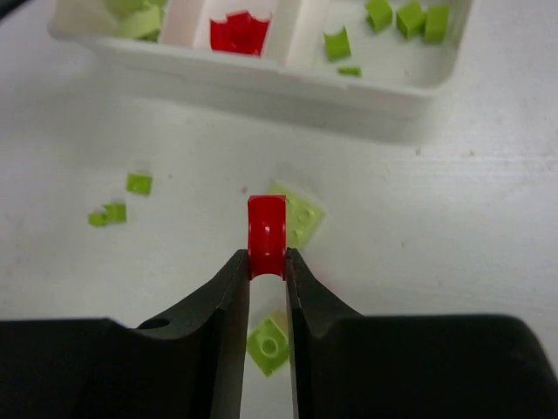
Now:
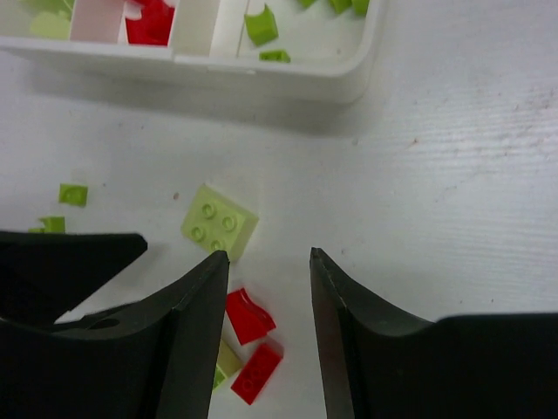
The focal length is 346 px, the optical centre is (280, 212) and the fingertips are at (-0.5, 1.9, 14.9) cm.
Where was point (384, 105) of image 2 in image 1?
[444, 120]
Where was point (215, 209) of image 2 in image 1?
[292, 202]
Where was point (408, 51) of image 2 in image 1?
[468, 77]
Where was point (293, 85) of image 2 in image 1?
[375, 99]
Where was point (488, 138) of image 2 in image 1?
[535, 154]
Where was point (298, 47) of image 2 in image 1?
[370, 66]
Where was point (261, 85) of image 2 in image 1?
[345, 98]
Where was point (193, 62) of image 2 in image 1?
[289, 74]
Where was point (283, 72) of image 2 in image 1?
[374, 89]
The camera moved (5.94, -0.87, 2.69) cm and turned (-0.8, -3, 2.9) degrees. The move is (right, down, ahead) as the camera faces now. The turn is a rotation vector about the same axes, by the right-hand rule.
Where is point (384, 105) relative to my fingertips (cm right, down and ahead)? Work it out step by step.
In image 1: (444, 120)
Lens distortion: small
Without the rotation = (444, 120) rotated by (0.8, 3, -2.9) degrees = (462, 103)
Shift in x = 462 - 384 = 78 px
Pixels from centre = 462 - 280 = 182 px
Depth = (focal length · move right - pixels from centre · move ahead) / shift = (346 · 5.94 - 182 · 2.69) / 78 = (2055.24 - 489.58) / 78 = 1565.66 / 78 = 20.1 cm
Right of the camera = (x - centre x) · depth / focal length = (384 - 280) · 20.1 / 346 = 6.0 cm
Down from the camera = (y - centre y) · depth / focal length = (105 - 212) · 20.1 / 346 = -6.2 cm
Offset = (right, down, depth) - fingertips = (6.0, -6.2, 20.1) - (-0.5, 1.9, 14.9) = (6.5, -8.1, 5.2) cm
Is that point where the fingertips would close? no
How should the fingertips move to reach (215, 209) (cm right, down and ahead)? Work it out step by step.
In image 1: (292, 202)
Lens distortion: small
Without the rotation = (292, 202) rotated by (0.8, 3, -2.9) degrees = (310, 196)
Shift in x = 310 - 215 = 95 px
Pixels from centre = 310 - 280 = 30 px
Depth = (focal length · move right - pixels from centre · move ahead) / shift = (346 · 5.94 - 30 · 2.69) / 95 = (2055.24 - 80.7) / 95 = 1974.54 / 95 = 20.8 cm
Right of the camera = (x - centre x) · depth / focal length = (215 - 280) · 20.8 / 346 = -3.9 cm
Down from the camera = (y - centre y) · depth / focal length = (209 - 212) · 20.8 / 346 = -0.2 cm
Offset = (right, down, depth) - fingertips = (-3.9, -0.2, 20.8) - (-0.5, 1.9, 14.9) = (-3.4, -2.1, 5.9) cm
Is that point where the fingertips would close? no
